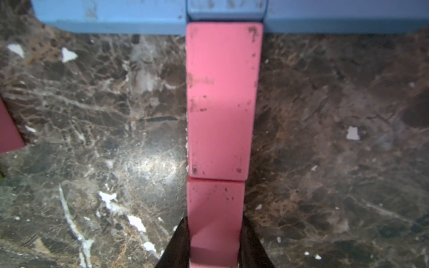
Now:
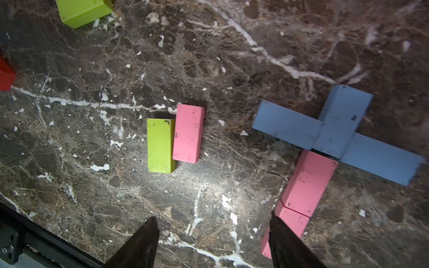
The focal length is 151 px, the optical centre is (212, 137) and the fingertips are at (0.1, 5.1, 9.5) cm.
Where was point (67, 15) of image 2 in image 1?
out of view
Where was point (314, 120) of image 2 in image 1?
out of view
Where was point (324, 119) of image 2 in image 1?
out of view
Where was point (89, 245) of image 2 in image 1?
out of view
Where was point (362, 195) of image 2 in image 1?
[346, 95]
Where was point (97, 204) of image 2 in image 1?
out of view
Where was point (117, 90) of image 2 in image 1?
out of view
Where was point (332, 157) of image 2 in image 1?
[241, 19]
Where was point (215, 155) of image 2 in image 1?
[46, 126]
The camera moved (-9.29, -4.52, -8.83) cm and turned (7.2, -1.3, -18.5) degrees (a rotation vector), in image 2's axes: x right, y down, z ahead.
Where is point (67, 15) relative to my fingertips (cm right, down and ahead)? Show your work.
In image 1: out of view, so can't triangulate
Depth by eye ≈ 17.3 cm
Right of the camera ≈ -16.6 cm
Down from the camera ≈ -13.1 cm
Offset = (right, down, depth) − fingertips = (-16.6, -13.1, 17.3) − (0.1, 5.1, 9.5) = (-16.7, -18.2, 7.8) cm
Would the fingertips close on that exact spot? no
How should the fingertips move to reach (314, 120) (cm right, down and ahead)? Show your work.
In image 1: out of view, so can't triangulate
Depth by eye ≈ 14.5 cm
Right of the camera ≈ 9.9 cm
Down from the camera ≈ -1.5 cm
Offset = (right, down, depth) − fingertips = (9.9, -1.5, 14.5) − (0.1, 5.1, 9.5) = (9.8, -6.6, 5.0) cm
Would the fingertips close on that exact spot? no
